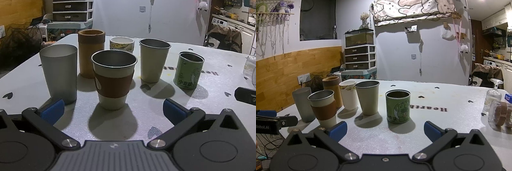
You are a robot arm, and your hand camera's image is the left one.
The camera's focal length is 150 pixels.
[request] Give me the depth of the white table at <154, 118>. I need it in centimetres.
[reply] 27.2 centimetres
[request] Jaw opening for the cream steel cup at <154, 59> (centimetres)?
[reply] 6.5 centimetres
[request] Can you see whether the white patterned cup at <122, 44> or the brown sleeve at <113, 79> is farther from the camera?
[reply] The white patterned cup
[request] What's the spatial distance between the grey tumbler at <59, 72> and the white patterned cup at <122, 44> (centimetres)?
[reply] 16.9 centimetres
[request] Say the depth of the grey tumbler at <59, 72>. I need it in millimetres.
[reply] 259 millimetres
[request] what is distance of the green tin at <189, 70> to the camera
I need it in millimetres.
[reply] 343 millimetres
